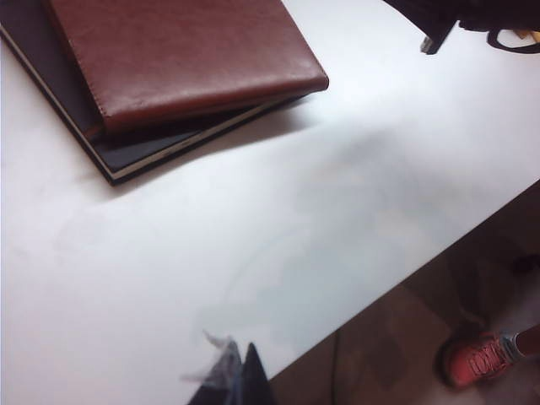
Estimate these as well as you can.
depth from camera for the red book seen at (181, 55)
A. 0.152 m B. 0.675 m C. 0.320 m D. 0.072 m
C
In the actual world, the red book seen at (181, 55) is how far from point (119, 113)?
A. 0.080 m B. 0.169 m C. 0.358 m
A
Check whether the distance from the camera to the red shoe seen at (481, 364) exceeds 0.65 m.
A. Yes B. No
A
